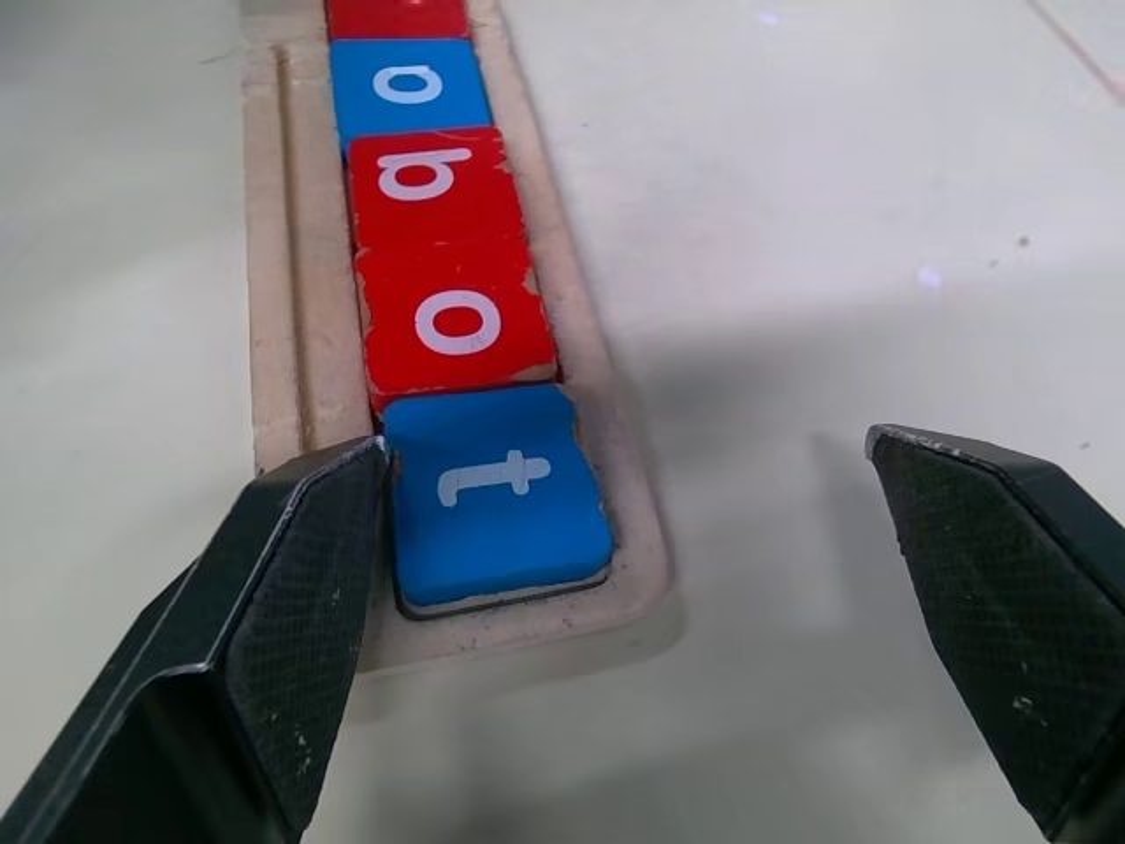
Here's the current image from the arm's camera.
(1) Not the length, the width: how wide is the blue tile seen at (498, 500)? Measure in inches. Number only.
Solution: 1.2
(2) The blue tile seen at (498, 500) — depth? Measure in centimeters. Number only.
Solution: 10.2
